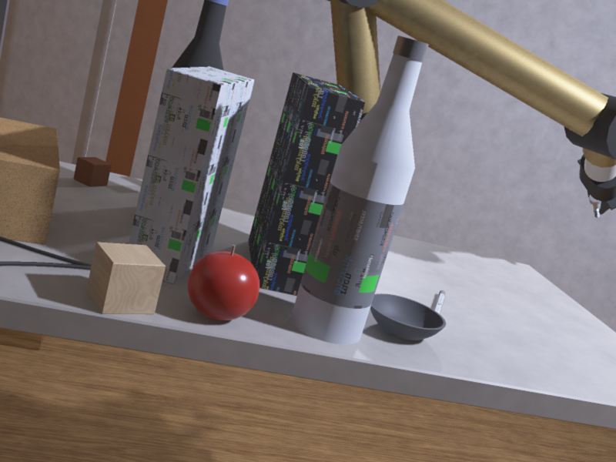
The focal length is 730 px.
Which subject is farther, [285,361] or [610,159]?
[610,159]

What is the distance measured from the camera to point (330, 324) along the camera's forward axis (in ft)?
2.36

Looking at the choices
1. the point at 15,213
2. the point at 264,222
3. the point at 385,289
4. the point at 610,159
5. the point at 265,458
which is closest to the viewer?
the point at 15,213

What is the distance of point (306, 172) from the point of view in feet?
2.56

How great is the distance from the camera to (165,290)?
736 millimetres

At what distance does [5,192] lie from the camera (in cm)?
73.4

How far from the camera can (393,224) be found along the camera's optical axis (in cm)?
70.9

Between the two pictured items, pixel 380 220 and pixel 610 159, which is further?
pixel 610 159

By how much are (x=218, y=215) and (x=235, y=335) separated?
236mm

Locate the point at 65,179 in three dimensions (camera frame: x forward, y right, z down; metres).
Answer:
(1.014, -0.338, -0.072)

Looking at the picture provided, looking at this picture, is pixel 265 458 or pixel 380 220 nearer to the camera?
pixel 380 220

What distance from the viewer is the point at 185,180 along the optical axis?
2.393 feet

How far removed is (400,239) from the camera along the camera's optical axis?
1209mm

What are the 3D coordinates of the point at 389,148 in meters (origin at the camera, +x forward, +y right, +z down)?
(0.679, 0.076, -0.076)

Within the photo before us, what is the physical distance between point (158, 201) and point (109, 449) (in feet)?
4.63

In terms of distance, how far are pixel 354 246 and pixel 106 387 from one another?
1738 millimetres

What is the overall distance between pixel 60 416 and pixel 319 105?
1.59 m

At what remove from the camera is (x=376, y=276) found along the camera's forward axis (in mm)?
722

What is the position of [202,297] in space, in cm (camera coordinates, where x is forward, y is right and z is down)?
(67.4, -9.7, 6.2)

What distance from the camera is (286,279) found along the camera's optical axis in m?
0.82

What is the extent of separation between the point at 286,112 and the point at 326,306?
0.28 metres

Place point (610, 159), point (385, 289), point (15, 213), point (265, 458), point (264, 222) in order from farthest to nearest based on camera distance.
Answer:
point (265, 458), point (610, 159), point (385, 289), point (264, 222), point (15, 213)

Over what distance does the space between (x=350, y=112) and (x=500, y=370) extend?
1.041 feet
